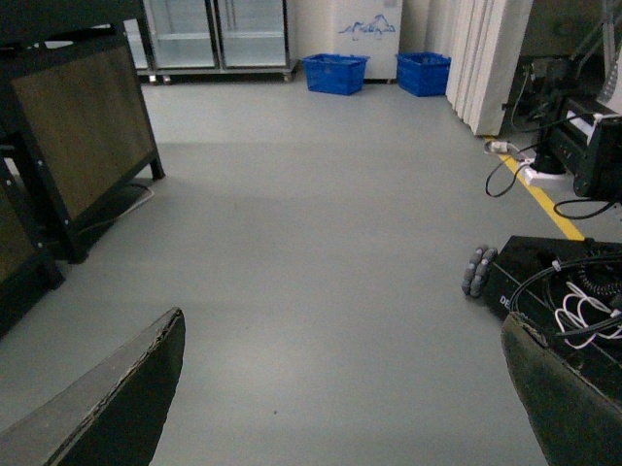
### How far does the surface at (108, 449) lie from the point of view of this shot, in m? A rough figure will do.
around 0.07 metres

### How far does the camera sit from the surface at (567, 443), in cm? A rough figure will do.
around 8 centimetres

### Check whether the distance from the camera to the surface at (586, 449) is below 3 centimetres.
no

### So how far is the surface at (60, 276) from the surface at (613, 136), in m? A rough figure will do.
around 1.40 metres

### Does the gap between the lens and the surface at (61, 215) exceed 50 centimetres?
yes

